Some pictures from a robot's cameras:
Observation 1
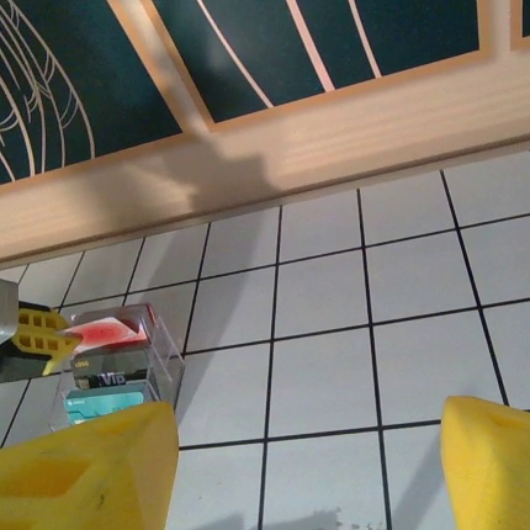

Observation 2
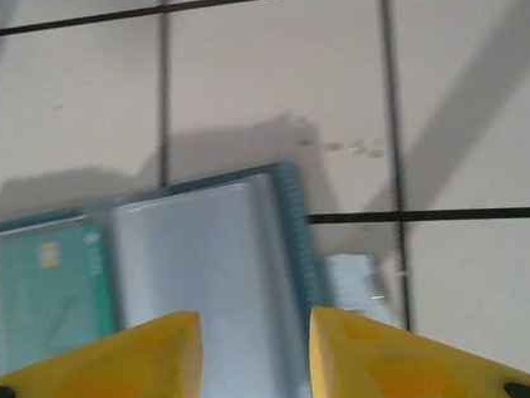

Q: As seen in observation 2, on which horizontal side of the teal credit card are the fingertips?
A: right
